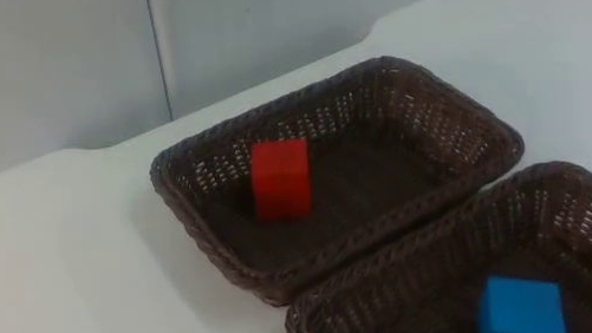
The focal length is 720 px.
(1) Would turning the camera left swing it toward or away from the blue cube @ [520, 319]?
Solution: away from
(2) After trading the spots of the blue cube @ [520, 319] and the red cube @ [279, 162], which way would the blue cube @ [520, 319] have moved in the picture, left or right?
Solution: left
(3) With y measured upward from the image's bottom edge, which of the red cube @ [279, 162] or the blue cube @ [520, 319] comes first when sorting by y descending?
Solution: the red cube
